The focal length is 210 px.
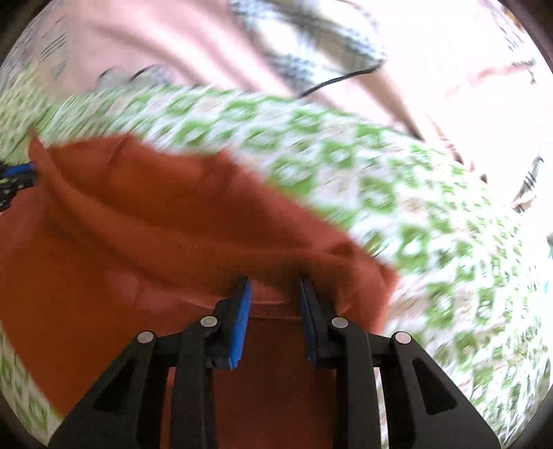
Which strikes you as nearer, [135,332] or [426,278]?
[135,332]

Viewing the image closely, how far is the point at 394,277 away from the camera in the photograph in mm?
137

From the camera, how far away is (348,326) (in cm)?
7.4

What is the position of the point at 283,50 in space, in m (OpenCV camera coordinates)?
(0.011, -0.231, 0.203)

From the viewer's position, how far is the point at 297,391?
10.6 cm

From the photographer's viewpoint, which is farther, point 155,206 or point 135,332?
point 155,206

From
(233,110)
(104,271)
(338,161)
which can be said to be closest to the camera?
(104,271)

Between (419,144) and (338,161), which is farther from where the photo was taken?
(419,144)

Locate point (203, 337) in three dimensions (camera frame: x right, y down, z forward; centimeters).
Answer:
(-2.6, 4.0, 6.7)

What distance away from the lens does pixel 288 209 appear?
0.519 ft

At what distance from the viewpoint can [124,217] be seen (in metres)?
0.156

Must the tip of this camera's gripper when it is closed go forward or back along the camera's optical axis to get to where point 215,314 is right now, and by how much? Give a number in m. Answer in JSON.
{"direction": "back", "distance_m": 0.044}

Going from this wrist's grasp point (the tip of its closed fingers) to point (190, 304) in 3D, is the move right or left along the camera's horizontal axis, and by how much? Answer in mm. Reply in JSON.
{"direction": "left", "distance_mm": 59}

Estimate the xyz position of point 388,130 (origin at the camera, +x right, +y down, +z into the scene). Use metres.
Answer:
(0.158, -0.137, 0.241)

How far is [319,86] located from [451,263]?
268 millimetres

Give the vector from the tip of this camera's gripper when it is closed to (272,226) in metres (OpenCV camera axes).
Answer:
(-0.002, -0.038, 0.024)

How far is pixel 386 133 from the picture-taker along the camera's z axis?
0.778ft

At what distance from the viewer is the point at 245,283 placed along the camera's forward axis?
115 mm

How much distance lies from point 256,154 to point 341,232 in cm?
11.5

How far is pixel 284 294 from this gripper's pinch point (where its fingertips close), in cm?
0.9

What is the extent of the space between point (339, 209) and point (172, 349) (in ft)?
0.513

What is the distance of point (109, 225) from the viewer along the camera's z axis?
0.150 meters

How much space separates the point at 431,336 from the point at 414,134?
26.7 cm

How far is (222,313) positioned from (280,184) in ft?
0.426

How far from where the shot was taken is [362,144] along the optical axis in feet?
0.729

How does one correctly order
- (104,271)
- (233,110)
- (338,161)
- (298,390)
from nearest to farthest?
1. (298,390)
2. (104,271)
3. (338,161)
4. (233,110)

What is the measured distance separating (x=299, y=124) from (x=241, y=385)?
26.1 centimetres
